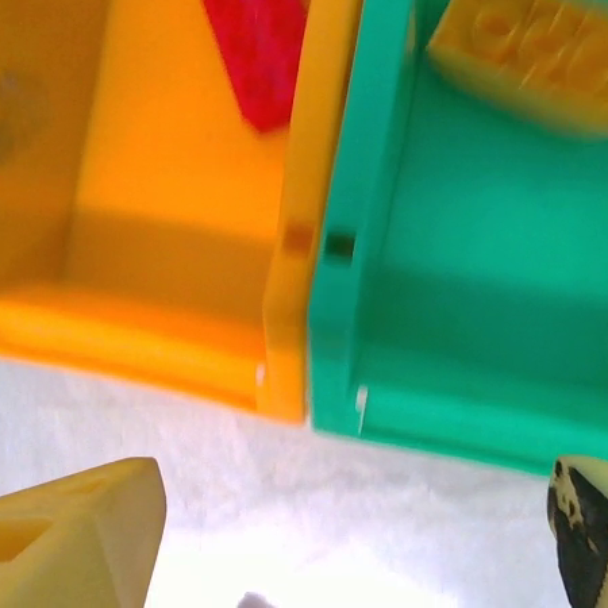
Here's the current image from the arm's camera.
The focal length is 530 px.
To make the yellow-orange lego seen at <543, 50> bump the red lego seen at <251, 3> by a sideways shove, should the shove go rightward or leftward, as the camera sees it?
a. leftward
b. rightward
a

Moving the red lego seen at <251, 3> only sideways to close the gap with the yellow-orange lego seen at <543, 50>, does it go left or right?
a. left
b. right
b

